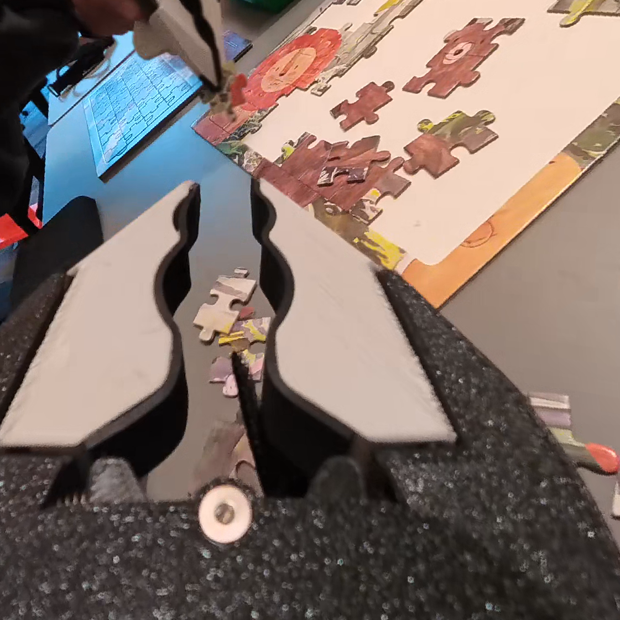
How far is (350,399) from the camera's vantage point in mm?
74

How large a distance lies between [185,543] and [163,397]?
0.074 feet

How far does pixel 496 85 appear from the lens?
237mm

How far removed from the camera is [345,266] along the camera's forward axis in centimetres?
9.8

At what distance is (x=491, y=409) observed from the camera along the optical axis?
77 mm

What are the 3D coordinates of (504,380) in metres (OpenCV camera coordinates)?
(0.030, 0.010, 0.081)

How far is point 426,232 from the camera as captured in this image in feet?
0.71

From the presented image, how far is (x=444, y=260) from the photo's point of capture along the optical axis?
0.20 metres

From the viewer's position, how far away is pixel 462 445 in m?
0.07

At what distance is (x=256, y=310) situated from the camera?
24.0cm

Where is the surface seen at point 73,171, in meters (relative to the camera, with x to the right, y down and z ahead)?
(-0.287, -0.168, 0.482)

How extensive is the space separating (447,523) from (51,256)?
0.37 m

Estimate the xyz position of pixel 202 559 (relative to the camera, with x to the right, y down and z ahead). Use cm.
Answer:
(-1.2, 2.6, 5.3)

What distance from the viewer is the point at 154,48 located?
283 millimetres
